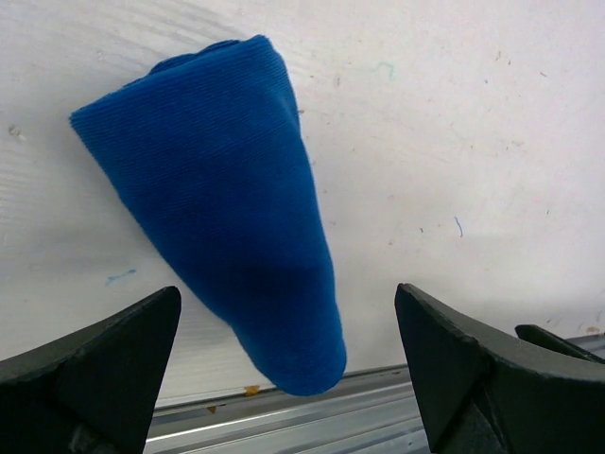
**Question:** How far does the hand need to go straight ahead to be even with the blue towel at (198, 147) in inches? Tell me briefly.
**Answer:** About 1.0 inches, forward only.

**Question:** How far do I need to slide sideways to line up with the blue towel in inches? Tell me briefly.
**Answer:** 1.1 inches left.

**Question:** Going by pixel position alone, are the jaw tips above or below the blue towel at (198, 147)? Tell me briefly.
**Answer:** In the photo, the jaw tips are below the blue towel at (198, 147).

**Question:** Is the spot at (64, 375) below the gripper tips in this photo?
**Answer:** Yes.

